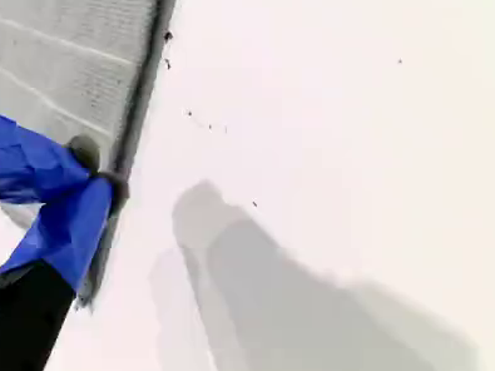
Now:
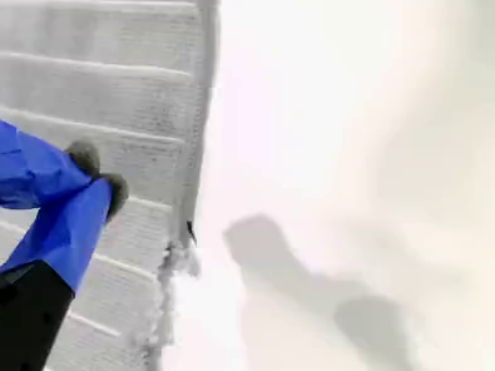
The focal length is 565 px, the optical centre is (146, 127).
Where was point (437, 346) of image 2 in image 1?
out of view
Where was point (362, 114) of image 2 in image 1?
out of view
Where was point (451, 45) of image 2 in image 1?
out of view
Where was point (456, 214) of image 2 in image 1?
out of view
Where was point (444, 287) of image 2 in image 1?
out of view
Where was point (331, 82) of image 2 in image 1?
out of view
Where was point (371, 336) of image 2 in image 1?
out of view
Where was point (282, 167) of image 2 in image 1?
out of view
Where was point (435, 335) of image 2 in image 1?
out of view
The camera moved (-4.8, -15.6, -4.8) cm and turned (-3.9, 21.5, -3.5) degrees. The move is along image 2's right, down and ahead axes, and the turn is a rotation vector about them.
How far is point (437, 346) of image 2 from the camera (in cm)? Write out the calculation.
Match in image 1: out of view, so can't triangulate
Depth ≈ 14.5 cm
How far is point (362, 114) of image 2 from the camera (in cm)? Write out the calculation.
Match in image 1: out of view, so can't triangulate
Depth ≈ 15.8 cm
